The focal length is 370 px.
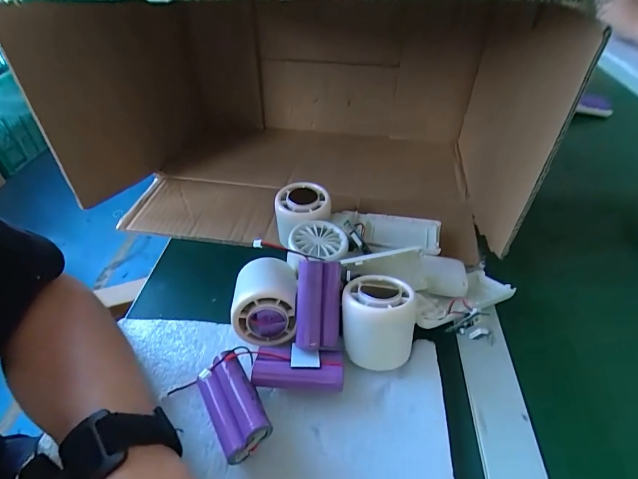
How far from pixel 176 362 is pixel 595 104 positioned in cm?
75.4

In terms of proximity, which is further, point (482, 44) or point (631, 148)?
point (631, 148)

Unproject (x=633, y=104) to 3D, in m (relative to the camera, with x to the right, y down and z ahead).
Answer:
(0.528, -0.226, 0.615)

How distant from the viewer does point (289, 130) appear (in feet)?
1.94

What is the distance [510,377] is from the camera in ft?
0.97

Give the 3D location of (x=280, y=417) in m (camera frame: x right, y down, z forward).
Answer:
(-0.028, 0.130, 0.266)

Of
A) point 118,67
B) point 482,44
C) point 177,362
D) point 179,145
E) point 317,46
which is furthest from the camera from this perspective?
point 179,145

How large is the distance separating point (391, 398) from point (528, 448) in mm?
100

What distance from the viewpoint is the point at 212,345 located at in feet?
1.00

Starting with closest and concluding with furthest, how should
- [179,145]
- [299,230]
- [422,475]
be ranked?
[422,475]
[299,230]
[179,145]

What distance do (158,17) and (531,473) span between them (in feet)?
2.06

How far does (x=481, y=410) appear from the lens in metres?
0.27

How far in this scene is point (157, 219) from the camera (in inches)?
16.63

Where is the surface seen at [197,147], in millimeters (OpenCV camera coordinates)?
(-224, -169, 676)

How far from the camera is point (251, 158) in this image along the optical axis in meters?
0.66

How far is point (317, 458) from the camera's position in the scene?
9.71 inches

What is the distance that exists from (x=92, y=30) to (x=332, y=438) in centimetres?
66.6

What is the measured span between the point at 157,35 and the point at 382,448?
1.887 feet

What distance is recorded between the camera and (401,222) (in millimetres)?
379

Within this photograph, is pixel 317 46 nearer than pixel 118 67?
Yes

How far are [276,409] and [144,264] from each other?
1302 mm

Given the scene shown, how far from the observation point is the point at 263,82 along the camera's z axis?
557 millimetres
